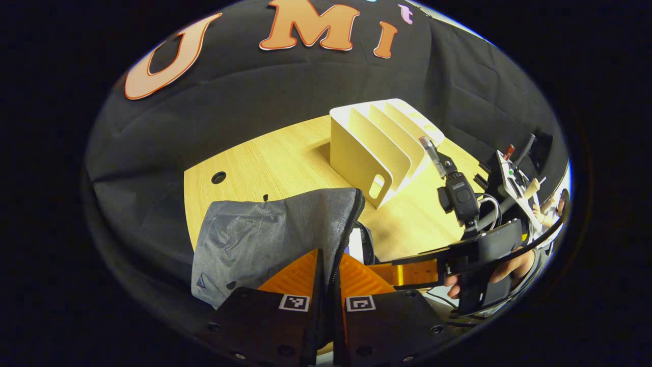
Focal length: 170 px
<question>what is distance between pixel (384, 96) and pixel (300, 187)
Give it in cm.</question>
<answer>The vector from pixel (384, 96) to pixel (300, 187) has a length of 83.0 centimetres.</answer>
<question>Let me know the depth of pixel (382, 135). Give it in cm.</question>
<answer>The distance between the camera and pixel (382, 135) comes out to 37.4 centimetres.</answer>
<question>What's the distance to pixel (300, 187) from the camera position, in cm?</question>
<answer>The camera is separated from pixel (300, 187) by 44.5 centimetres.</answer>
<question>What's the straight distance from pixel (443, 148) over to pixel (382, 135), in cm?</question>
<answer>The Euclidean distance from pixel (443, 148) to pixel (382, 135) measures 48.4 centimetres.</answer>
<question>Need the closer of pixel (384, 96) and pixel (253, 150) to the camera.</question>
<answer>From the camera's viewpoint, the closer of pixel (384, 96) and pixel (253, 150) is pixel (253, 150).</answer>
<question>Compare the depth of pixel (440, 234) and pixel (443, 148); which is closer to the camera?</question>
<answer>For pixel (440, 234) versus pixel (443, 148), closer to the camera is pixel (440, 234).</answer>
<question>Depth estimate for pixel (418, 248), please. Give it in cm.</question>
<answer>From the viewpoint of this photo, pixel (418, 248) is 33.5 centimetres away.</answer>
